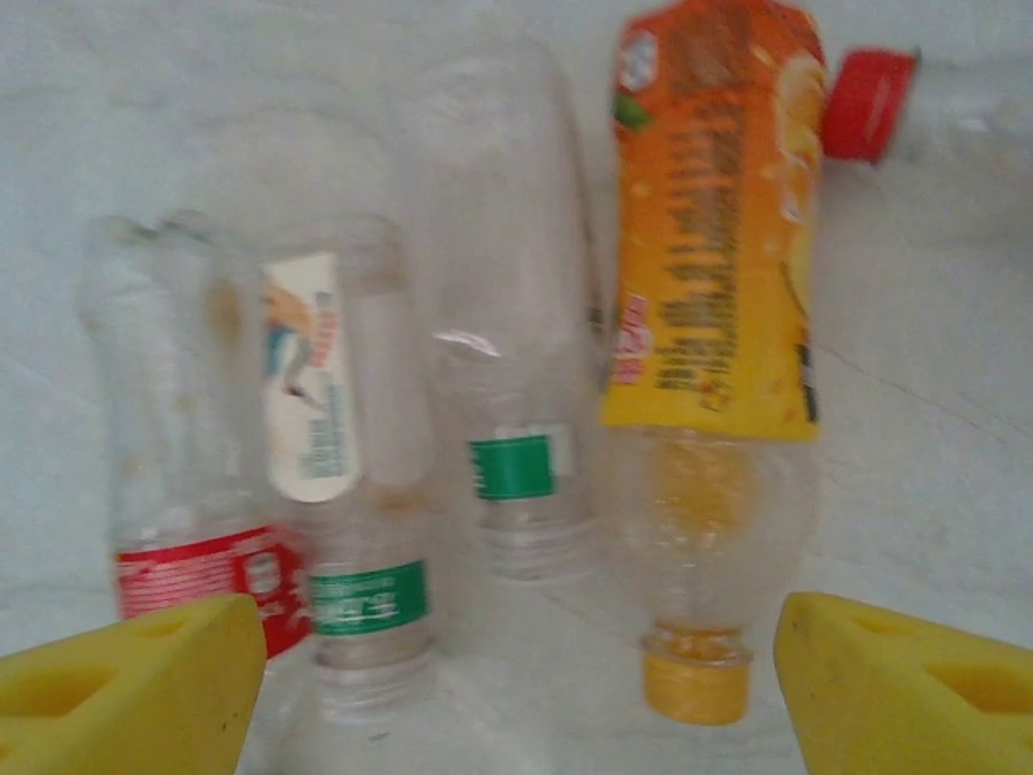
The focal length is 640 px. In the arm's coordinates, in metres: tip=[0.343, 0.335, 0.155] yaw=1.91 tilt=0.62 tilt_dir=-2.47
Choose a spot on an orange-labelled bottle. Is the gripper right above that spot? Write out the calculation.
Orange-labelled bottle: at (710, 242)
Spot straight below the gripper: (598, 543)
Offset right in the picture ≈ 0.036 m
Offset up in the picture ≈ 0.081 m
Picture right, in the arm's axes = (cos(yaw), sin(yaw)) = (cos(1.91), sin(1.91)) = (-0.333, 0.943)
Picture up, in the arm's axes = (-sin(yaw), cos(yaw)) = (-0.943, -0.333)
Move = offset right × picture right + offset up × picture up = 0.036 × (-0.333, 0.943) + 0.081 × (-0.943, -0.333) = (-0.088, 0.007) m
New position = tip + move = (0.343, 0.335) + (-0.088, 0.007) = (0.255, 0.342) m
Length of the move = √((-0.088)² + 0.007²) = 0.088 m
Lined up (within 0.02 m)? 0.088 ≥ 0.02, so no
